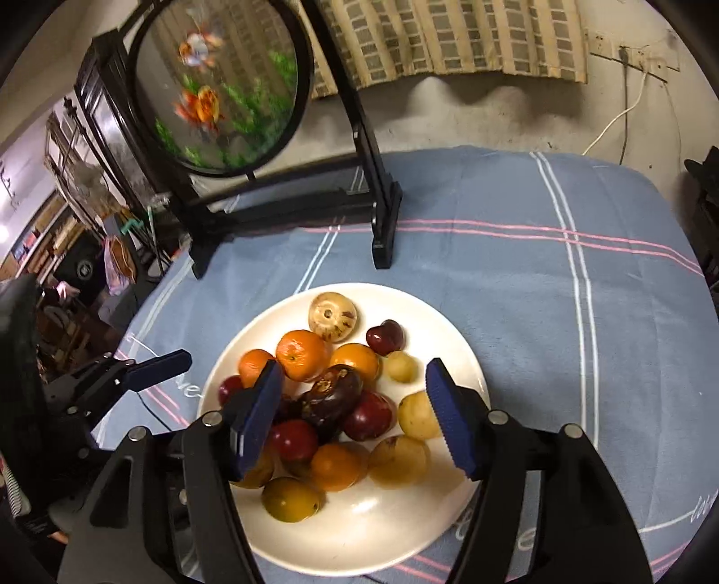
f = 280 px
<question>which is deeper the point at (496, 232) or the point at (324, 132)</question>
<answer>The point at (324, 132)</answer>
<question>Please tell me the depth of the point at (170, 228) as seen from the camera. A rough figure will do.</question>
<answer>136 cm</answer>
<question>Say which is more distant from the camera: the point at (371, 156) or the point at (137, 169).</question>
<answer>The point at (137, 169)</answer>
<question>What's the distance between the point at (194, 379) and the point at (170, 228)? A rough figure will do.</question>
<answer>151 cm</answer>
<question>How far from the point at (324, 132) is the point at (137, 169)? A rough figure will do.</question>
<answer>112 cm</answer>
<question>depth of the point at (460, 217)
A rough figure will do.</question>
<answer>30 cm</answer>
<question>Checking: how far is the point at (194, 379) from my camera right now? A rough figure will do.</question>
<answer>28 cm</answer>
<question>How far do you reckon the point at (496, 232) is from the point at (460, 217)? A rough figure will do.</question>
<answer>5 cm</answer>
